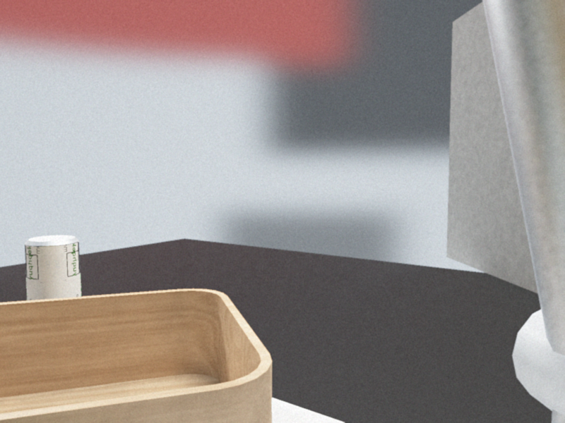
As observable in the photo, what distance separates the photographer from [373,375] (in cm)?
216.1

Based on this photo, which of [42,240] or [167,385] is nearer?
[167,385]

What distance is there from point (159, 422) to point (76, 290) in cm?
31.2

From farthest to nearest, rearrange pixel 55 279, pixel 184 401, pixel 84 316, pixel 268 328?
pixel 268 328 > pixel 55 279 > pixel 84 316 > pixel 184 401

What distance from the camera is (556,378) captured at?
0.237 metres

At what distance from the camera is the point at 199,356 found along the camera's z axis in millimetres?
467

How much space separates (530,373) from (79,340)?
372 mm

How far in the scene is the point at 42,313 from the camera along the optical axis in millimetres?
426

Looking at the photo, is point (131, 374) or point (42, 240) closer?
point (131, 374)

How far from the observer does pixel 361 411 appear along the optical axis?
1837mm

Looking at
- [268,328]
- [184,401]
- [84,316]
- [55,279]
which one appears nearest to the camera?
[184,401]

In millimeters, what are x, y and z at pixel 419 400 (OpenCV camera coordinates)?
(563, 774, 1926)

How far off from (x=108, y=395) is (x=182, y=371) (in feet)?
0.237

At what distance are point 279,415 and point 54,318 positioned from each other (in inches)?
8.69

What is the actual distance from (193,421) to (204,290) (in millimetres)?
219

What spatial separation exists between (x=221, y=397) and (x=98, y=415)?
0.202 ft

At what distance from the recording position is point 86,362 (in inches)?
17.32

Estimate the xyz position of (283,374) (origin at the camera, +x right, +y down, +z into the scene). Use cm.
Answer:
(0.5, 75.5, 217.9)

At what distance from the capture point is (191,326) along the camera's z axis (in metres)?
0.465

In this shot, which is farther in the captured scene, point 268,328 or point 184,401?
point 268,328

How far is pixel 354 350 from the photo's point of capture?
2460 mm

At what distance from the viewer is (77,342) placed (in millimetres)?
436

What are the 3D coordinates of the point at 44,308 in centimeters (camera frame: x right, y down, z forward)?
(-21.6, 8.8, 42.6)
